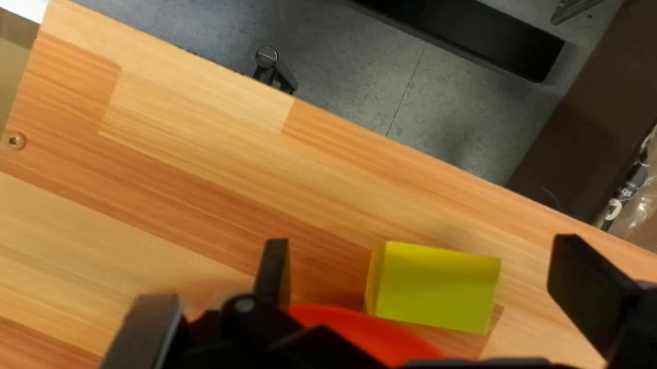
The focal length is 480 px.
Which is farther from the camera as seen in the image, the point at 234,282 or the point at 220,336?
the point at 234,282

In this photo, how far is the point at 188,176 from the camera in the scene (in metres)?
0.20

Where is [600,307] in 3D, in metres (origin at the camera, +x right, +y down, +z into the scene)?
(0.075, 0.034, 0.129)

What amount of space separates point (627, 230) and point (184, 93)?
745 millimetres

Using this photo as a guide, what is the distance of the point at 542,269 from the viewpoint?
203 mm

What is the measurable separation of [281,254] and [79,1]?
0.79 metres

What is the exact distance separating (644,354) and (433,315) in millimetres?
85

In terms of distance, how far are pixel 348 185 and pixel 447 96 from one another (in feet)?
1.97

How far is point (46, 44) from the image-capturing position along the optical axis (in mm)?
201

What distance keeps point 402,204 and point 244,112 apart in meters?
0.08

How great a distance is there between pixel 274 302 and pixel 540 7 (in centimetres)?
75.6

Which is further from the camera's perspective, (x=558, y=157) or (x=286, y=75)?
(x=558, y=157)

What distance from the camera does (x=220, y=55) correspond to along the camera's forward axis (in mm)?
762

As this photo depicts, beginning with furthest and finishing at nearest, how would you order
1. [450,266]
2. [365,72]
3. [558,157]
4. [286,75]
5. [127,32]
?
[365,72], [558,157], [286,75], [127,32], [450,266]

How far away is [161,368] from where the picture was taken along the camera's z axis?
91mm

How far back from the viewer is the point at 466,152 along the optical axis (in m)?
0.77

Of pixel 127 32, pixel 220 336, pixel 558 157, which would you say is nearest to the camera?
pixel 220 336

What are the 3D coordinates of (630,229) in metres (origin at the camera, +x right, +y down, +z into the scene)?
(0.464, 0.069, 0.726)

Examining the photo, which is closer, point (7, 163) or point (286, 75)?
point (7, 163)

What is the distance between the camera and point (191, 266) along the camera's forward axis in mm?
207

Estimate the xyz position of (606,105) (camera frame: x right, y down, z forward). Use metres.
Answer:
(0.314, -0.089, 0.539)

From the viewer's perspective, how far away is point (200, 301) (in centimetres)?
20.8

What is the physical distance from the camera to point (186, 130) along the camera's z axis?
20.2 centimetres
